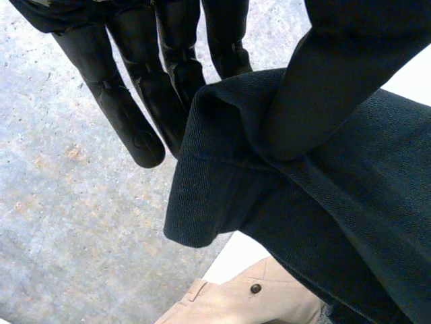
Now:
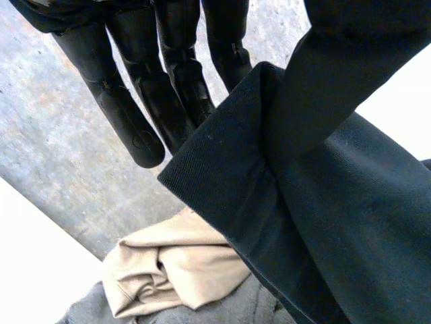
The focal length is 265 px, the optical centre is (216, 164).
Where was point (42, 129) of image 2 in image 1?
[21, 240]
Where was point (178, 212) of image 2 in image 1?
[188, 288]
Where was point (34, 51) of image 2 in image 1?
[3, 161]
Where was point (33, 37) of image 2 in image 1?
[0, 148]
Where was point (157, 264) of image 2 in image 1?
out of view
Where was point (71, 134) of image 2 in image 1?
[54, 236]
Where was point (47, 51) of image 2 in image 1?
[16, 158]
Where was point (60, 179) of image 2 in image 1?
[50, 288]
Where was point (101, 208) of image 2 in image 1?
[102, 309]
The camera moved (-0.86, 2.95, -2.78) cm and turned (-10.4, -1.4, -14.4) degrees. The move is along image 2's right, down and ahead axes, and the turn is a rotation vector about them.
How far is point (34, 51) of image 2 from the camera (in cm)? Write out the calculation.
Match in image 1: (3, 161)
Lens distortion: small
With the camera's turn undone = (3, 161) rotated by (10.4, 1.4, 14.4) degrees = (19, 60)
Disparity in x = 19 - 34 = -15 px
Pixels from centre = 19 - 216 = -197 px
Depth = (focal length * move right - pixels from centre * move ahead) / disparity = (265 * (-0.86) - (-197) * (-2.78)) / (-15) = (-227.9 - 547.66) / (-15) = -775.56 / (-15) = 51.7 cm
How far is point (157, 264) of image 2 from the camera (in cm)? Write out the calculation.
Match in image 1: out of view, so can't triangulate
Estimated depth ≈ 36.0 cm
